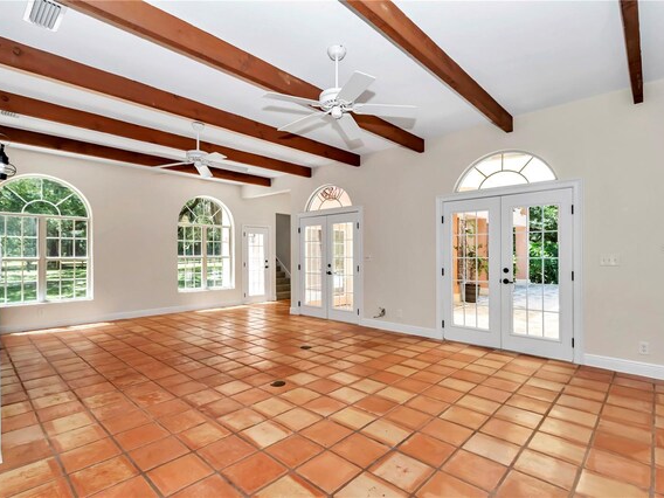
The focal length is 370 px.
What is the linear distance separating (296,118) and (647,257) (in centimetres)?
405

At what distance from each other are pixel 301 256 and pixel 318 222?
0.83 m

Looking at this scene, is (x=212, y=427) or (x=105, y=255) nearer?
(x=212, y=427)

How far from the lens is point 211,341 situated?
513cm

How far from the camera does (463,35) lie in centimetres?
284

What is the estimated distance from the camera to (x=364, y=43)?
292 cm

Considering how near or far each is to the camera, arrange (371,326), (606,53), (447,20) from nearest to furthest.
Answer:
(447,20)
(606,53)
(371,326)

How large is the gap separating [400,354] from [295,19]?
3624 mm

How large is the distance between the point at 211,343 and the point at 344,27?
4164mm

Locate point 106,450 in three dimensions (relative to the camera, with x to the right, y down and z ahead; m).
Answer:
(-1.45, 1.30, 2.34)

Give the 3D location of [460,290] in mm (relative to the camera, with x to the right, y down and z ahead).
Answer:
(1774, 577, 5108)

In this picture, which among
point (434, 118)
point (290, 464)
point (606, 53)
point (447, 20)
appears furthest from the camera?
point (434, 118)

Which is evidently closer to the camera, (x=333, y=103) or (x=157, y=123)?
(x=333, y=103)

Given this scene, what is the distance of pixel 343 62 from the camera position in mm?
3183

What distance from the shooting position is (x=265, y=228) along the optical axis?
9.31 m

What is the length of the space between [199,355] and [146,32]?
11.2 feet

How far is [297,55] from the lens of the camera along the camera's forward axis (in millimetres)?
3068

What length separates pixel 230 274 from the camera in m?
8.73

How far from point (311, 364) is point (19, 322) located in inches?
201

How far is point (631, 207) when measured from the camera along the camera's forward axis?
379cm

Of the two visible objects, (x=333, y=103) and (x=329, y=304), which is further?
(x=329, y=304)

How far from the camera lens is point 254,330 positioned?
5.91 m

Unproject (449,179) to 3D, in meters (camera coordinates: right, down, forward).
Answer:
(1.65, -0.97, 5.16)
